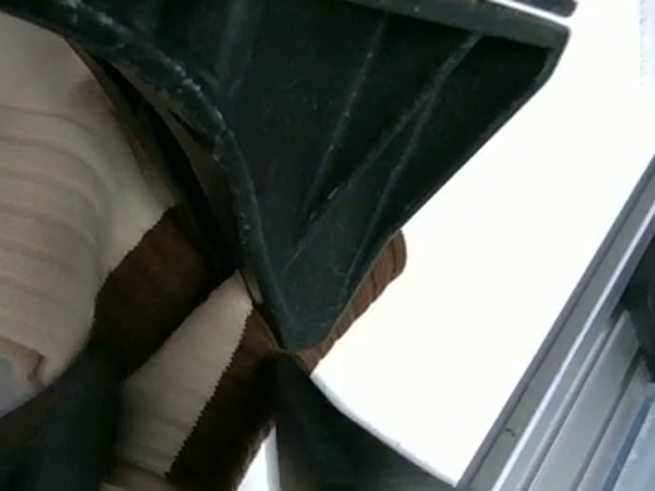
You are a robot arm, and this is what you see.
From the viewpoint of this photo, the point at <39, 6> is 6.2 centimetres away.
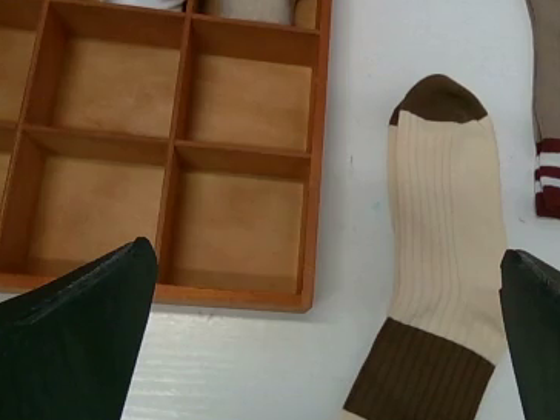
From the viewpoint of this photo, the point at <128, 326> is 13.8 centimetres away.
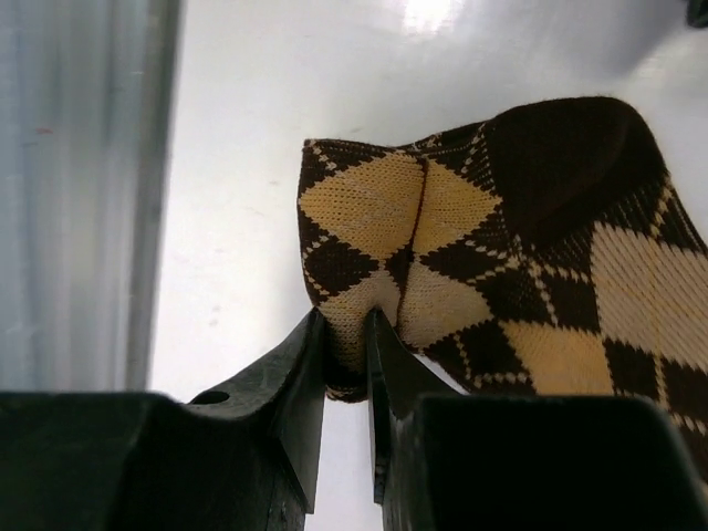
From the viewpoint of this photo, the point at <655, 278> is 13.0 centimetres away.
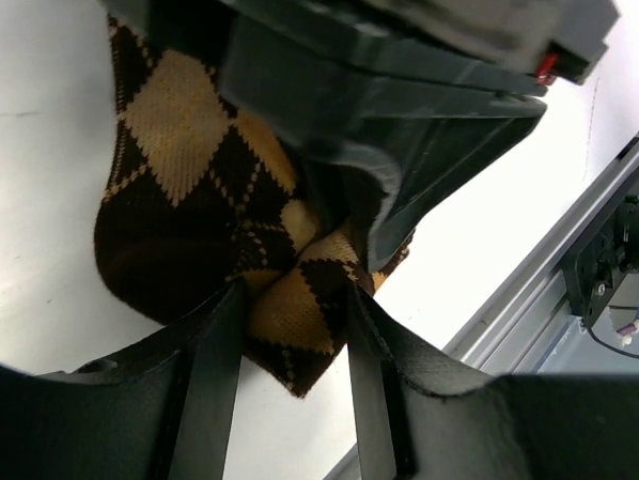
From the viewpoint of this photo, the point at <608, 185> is 36.6 centimetres away.
